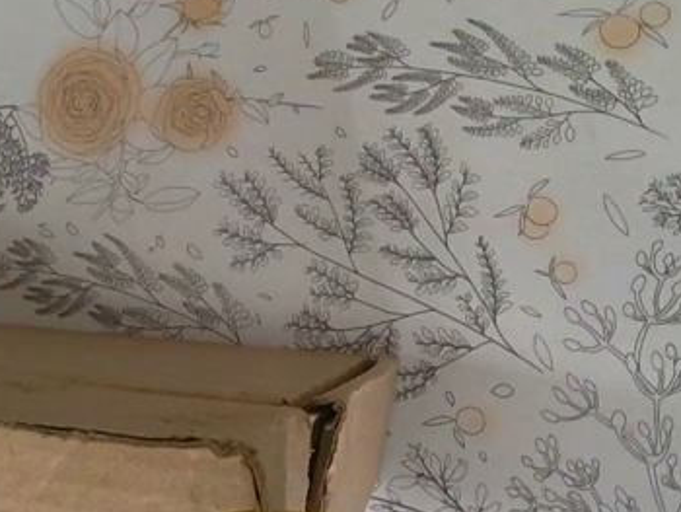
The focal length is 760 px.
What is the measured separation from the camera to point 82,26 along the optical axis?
27.1 cm

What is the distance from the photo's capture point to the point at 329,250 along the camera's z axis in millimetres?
255

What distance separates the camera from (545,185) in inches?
9.72

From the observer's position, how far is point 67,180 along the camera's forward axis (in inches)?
10.59

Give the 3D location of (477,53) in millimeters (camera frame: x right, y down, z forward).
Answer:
(44, -65, 252)

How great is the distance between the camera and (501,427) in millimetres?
245

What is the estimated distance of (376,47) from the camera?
25.6 cm

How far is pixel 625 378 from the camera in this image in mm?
241

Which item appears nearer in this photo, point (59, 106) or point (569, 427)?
point (569, 427)

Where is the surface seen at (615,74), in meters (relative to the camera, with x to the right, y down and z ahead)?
(0.085, -0.056, 0.245)

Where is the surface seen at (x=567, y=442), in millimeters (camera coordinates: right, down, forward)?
(69, 58, 242)

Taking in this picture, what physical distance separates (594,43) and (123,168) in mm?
161

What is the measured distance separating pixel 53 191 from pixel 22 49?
5.6cm

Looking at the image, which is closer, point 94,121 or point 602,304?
point 602,304

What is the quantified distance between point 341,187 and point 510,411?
0.090 metres

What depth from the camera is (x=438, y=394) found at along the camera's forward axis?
9.76 inches

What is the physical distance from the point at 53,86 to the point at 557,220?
18.2cm

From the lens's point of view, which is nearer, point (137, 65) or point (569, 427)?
point (569, 427)

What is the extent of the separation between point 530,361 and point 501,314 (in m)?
0.017

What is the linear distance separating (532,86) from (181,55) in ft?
0.389

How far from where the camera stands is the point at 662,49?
9.61 inches
